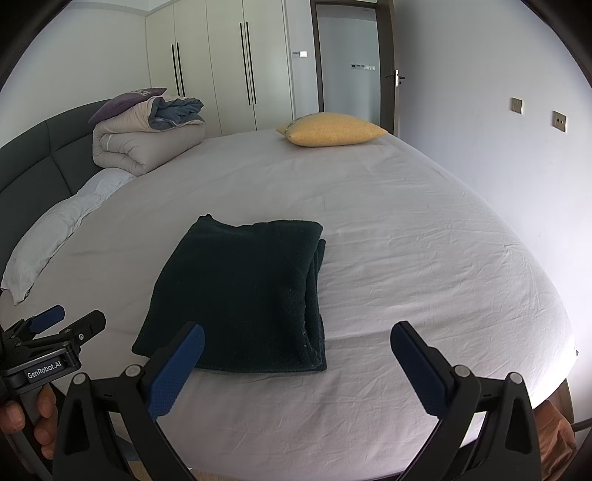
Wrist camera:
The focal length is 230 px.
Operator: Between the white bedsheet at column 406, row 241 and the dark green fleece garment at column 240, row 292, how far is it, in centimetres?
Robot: Around 30.8 cm, point to point.
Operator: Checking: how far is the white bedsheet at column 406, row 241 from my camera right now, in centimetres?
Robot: 39.0 cm.
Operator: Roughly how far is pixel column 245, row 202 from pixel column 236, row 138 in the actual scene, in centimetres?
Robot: It's about 105.9 cm.
